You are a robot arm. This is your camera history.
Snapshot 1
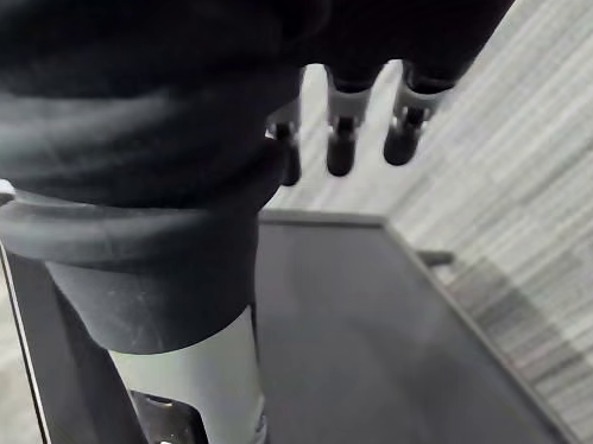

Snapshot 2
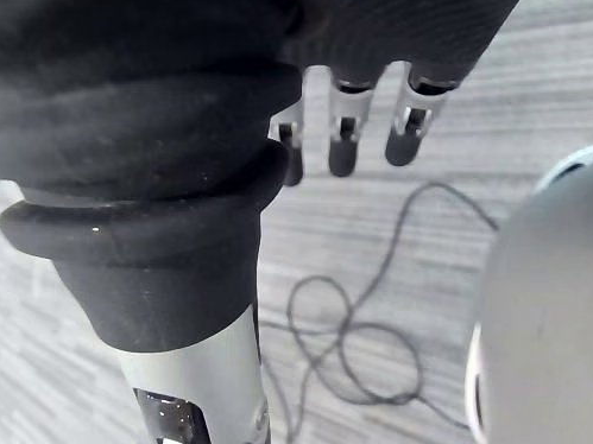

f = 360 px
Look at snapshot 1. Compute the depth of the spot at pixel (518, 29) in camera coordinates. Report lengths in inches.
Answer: 22.0 inches
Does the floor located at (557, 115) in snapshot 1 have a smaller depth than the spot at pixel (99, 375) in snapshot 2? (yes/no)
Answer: yes
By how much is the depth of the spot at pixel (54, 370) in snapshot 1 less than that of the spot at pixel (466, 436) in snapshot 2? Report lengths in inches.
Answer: 16.8 inches
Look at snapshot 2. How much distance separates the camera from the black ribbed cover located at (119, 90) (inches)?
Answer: 1.6 inches
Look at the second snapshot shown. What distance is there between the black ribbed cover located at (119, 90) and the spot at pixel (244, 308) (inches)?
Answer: 1.7 inches
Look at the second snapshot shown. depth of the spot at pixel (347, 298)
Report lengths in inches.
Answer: 28.0 inches
